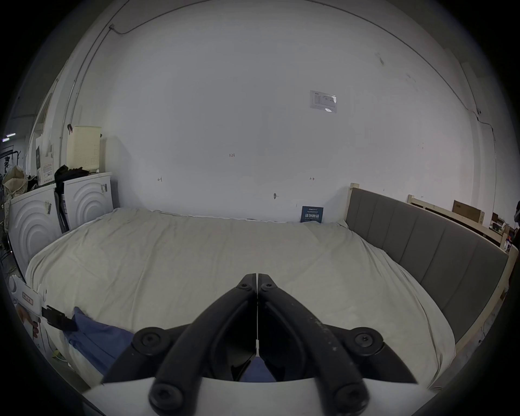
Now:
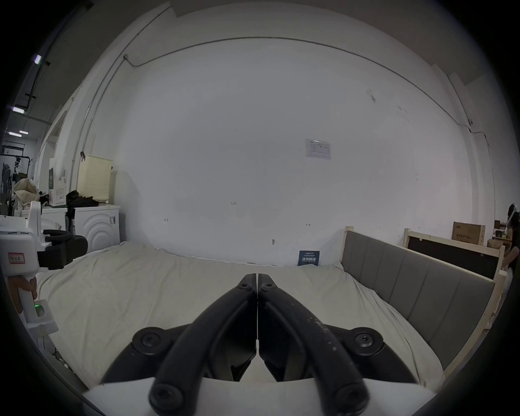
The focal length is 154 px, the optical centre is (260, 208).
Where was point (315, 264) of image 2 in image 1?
[318, 221]
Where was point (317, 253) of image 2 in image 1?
[320, 209]
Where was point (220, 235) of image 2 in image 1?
[217, 190]
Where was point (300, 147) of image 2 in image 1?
[304, 98]
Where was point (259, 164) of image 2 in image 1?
[259, 114]
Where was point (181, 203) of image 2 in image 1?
[175, 159]
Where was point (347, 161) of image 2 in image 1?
[353, 117]
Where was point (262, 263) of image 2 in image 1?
[263, 219]
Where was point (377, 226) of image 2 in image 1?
[381, 188]
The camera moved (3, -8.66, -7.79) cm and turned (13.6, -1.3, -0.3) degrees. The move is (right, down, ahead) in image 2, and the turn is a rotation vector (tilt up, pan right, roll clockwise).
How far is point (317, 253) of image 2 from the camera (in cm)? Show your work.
Match in image 1: (320, 209)
Lens distortion: small
Without the rotation = (320, 209) rotated by (-13.6, 1.3, 0.3) degrees = (326, 247)
Disparity in x = 326 − 317 = 9 px, too small to triangulate
Depth by eye ≈ 121.0 cm
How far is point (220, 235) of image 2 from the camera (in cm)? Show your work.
Match in image 1: (217, 190)
Lens distortion: small
Without the rotation = (217, 190) rotated by (-13.6, 1.3, 0.3) degrees = (221, 227)
Disparity in y = 227 − 235 = -8 px, too small to triangulate
Depth by eye ≈ 123.8 cm
